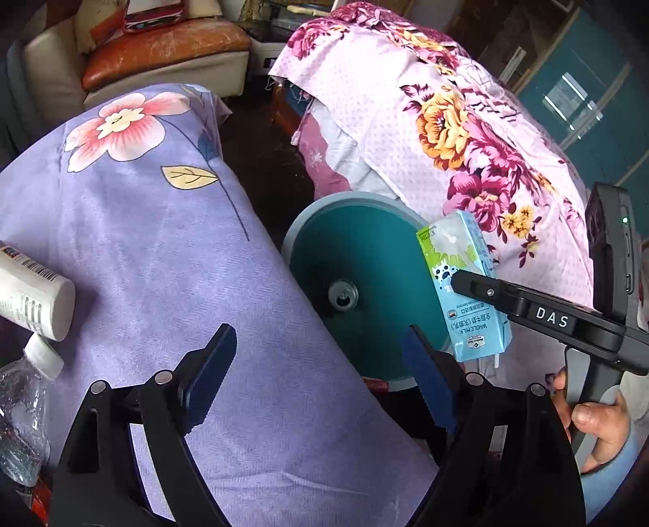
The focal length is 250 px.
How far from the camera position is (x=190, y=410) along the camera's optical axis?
0.065 metres

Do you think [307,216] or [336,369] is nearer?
[336,369]

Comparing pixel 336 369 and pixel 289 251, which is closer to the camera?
pixel 336 369

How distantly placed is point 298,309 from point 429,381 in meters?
0.101

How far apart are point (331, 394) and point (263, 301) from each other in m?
0.075

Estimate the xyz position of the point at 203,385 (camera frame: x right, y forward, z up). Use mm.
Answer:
(-41, 76, -44)

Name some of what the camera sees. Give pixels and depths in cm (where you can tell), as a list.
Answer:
- teal bin (325, 227): 31.1 cm
- red can (343, 295)
- purple-covered worktop (162, 243): 15.2 cm

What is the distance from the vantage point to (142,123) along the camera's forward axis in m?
0.179

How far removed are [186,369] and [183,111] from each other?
263mm

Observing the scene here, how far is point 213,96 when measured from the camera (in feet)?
0.956

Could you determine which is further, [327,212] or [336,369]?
[327,212]

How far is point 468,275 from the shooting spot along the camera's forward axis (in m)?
0.162

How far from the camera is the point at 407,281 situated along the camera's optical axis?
0.375m

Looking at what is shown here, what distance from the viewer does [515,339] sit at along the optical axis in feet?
0.989

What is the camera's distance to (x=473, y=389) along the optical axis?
0.207 ft

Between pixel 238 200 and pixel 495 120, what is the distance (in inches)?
18.42

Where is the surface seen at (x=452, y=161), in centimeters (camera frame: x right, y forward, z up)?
(19.6, 30.3, 14.9)

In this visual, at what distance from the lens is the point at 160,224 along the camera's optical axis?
15.6cm
